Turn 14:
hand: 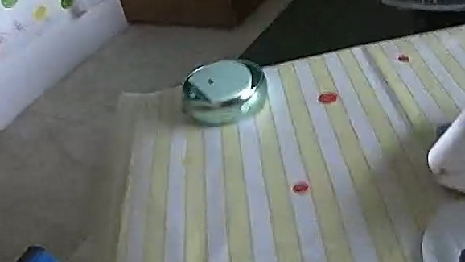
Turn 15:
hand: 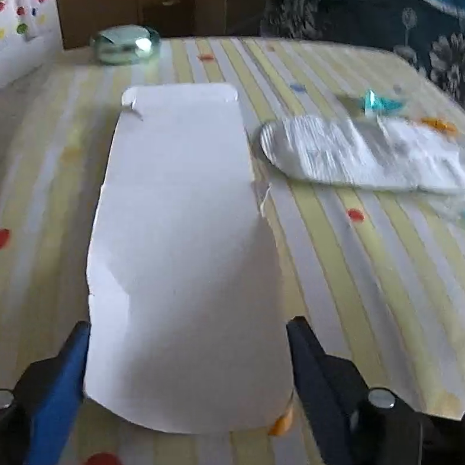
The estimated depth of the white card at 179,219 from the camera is 166 millimetres.
